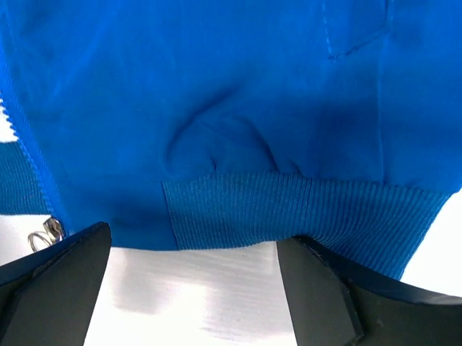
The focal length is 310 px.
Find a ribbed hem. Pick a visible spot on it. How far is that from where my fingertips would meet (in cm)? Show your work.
Where the fingertips would meet: at (193, 231), depth ≈ 14.9 cm
Ribbed hem: at (302, 212), depth ≈ 12.4 cm
Ahead = object depth − fingertip depth = 12.4 − 14.9 = -2.5 cm
Right of the fingertips ≈ 4.4 cm
Down from the fingertips ≈ -1.0 cm
Straight-line distance = √(ahead² + right² + down²) = √((-2.5)² + 4.4² + (-1.0)²) = 5.2 cm
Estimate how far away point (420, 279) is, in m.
0.143
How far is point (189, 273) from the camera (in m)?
0.165
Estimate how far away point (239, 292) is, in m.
0.164
